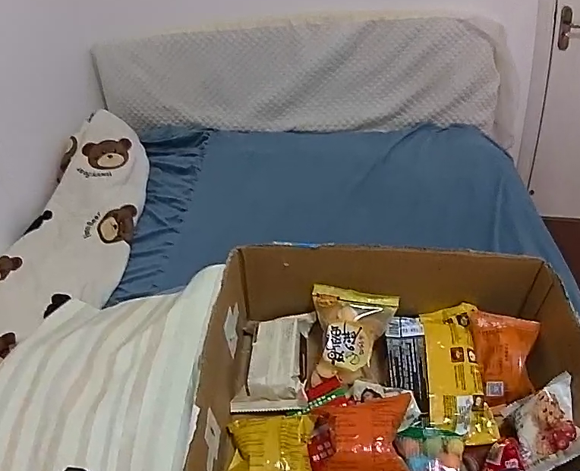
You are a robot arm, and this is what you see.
- Which is nearer to us in this shot, the tall yellow packet at <452, 362> or the spot at pixel <249, 149>?
- The tall yellow packet at <452, 362>
- the depth at the striped blanket at <104, 411>?
- 41.6 cm
- If I'm looking through this camera, how far away is the blue sheet at <347, 197>?
- 130.2 cm
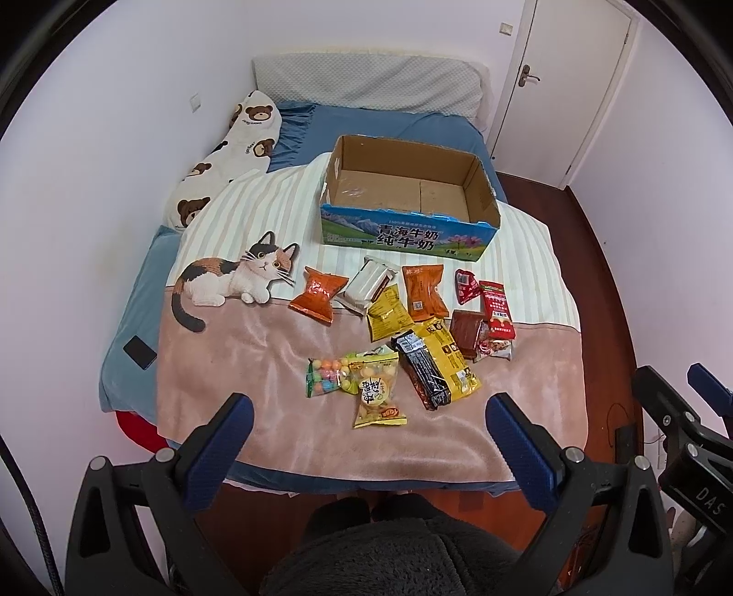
- Which is nearer to us in this shot, the blanket at <275, 349> or the bear-print pillow at <229, 156>?
- The blanket
- the depth at the yellow-and-black bag at <442, 362>?
- 48.8 cm
- If I'm looking through this camera, how far away is the spot at pixel <276, 421>?
- 44.6 cm
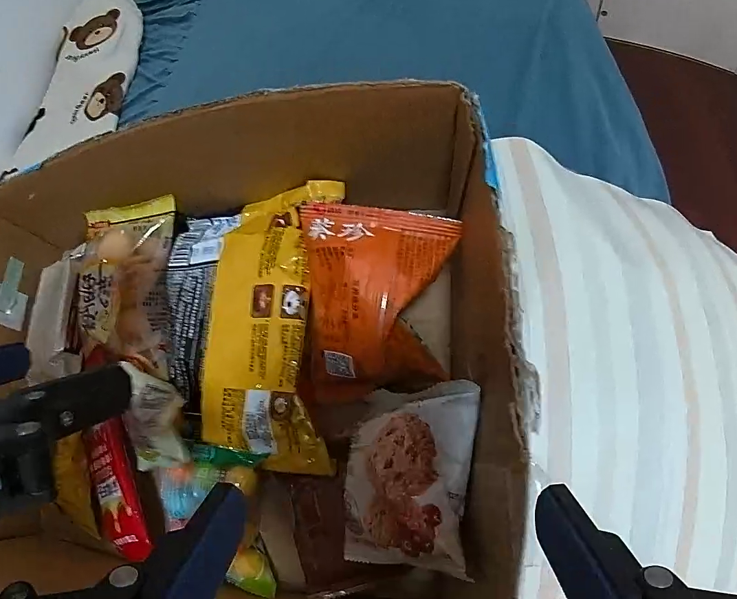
- Which is nearer to us in this shot, the box at <480, 319> or the white striped cloth at <632, 355>?
- The box
- the depth at the cookie packet at <406, 470>?
- 15.1 cm
- If I'm looking through this camera, how far away is the spot at pixel <176, 375>?
- 20.9 cm
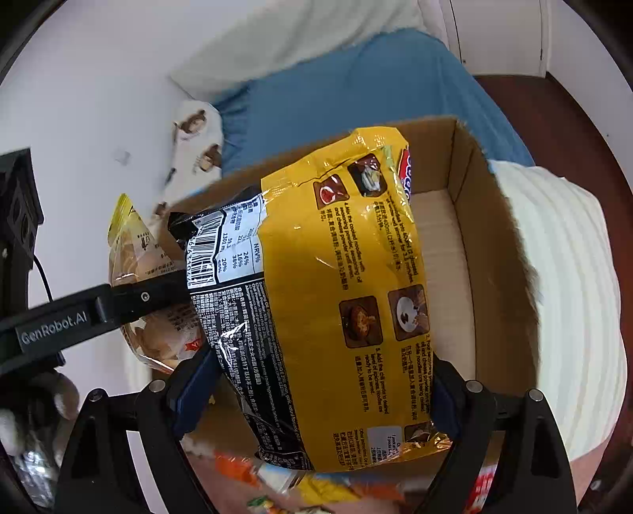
- Which is nearer to us in this shot, the spot at pixel <378, 73> or the large yellow-and-black noodle pack at <336, 301>?
- The large yellow-and-black noodle pack at <336, 301>
- the depth at the spot at pixel <357, 375>?
- 7.5 cm
- If I'm looking through this camera, how far away is the spot at pixel <411, 421>?
- 7.4 cm
